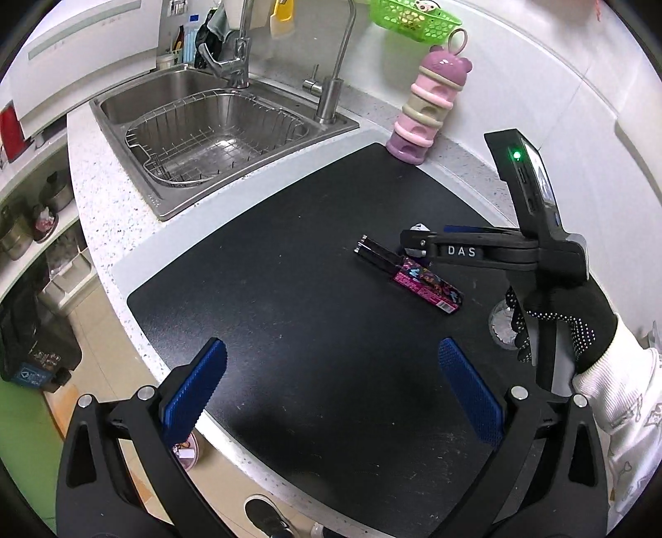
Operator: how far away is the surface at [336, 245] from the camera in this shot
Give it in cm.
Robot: 26.8 cm
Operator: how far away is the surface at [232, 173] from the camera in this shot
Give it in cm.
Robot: 28.8 cm
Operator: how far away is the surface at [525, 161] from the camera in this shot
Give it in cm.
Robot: 12.2 cm
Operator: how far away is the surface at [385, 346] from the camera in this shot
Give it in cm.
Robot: 21.7 cm
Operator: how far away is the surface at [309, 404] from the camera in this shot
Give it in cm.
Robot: 17.7 cm
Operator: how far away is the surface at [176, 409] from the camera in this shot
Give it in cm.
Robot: 6.2 cm
